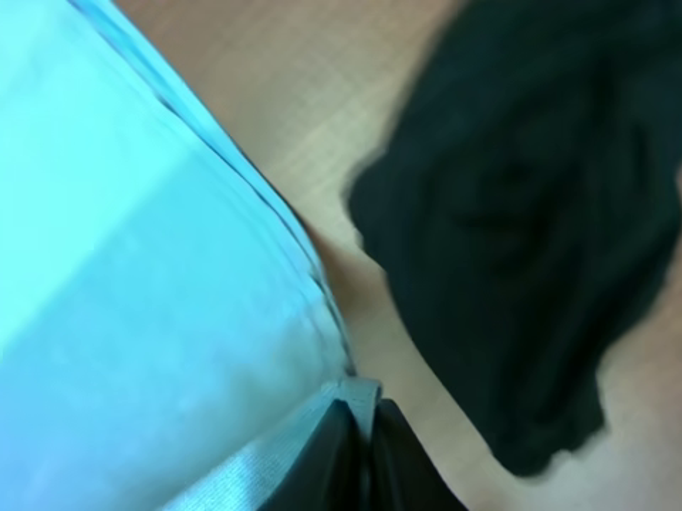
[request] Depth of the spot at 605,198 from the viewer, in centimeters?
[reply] 22.2 cm
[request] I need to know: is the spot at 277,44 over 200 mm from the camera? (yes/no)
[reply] yes
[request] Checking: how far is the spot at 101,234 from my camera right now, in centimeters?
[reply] 28.5 cm
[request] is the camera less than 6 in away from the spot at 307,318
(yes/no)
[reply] no
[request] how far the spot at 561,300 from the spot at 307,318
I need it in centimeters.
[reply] 14.2 cm
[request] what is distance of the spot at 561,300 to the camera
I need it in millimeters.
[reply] 235 mm
